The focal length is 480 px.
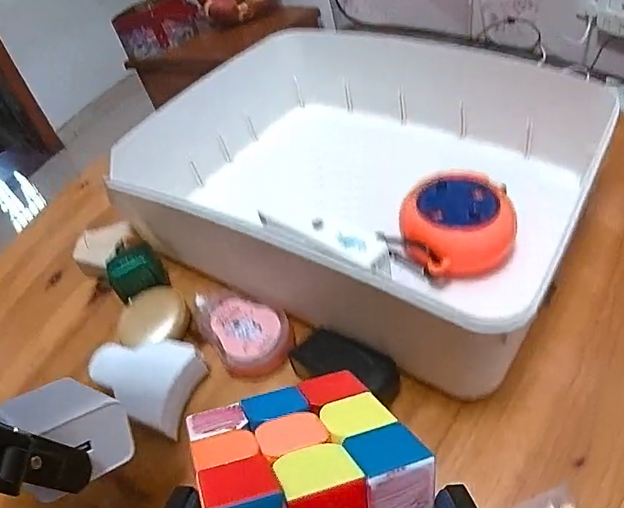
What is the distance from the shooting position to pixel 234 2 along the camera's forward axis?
1.243 m

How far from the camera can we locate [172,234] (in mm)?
310

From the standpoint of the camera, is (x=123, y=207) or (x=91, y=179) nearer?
(x=123, y=207)

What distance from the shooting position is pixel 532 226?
31.2 cm

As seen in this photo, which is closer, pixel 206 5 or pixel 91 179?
pixel 91 179

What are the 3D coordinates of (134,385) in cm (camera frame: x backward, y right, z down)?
(-26.6, -10.7, 7.5)

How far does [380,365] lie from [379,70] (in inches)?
10.81

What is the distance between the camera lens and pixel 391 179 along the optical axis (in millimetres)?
372

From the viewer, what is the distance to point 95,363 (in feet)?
0.948

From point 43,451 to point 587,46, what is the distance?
1.311 metres

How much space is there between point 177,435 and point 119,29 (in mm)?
1365

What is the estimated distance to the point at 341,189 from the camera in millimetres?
375

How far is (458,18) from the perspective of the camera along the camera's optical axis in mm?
1196

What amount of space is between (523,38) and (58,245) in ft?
3.936

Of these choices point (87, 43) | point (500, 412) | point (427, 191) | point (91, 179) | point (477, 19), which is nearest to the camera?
point (500, 412)

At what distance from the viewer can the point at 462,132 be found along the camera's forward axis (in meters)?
0.386

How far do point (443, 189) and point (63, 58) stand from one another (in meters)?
2.426

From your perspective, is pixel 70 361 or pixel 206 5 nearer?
pixel 70 361

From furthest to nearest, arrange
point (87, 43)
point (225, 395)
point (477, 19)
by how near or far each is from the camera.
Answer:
point (87, 43), point (477, 19), point (225, 395)

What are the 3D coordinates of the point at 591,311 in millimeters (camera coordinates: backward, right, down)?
(-258, 170, 26)

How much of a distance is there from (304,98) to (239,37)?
894 mm

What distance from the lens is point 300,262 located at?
22.6 cm

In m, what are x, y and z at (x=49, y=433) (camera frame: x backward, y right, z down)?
(-0.172, -0.113, 0.070)
